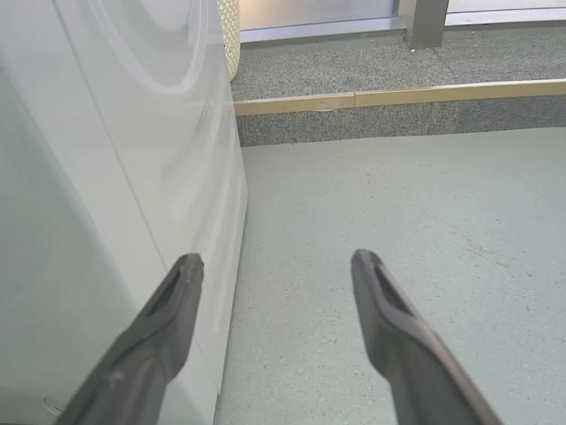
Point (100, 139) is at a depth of 0.22 m.
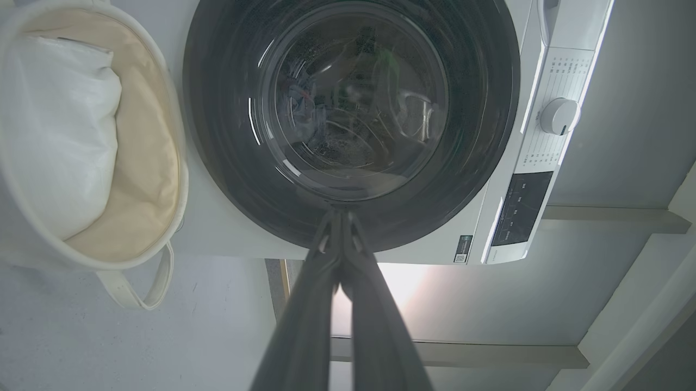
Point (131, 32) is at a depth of 0.36 m.
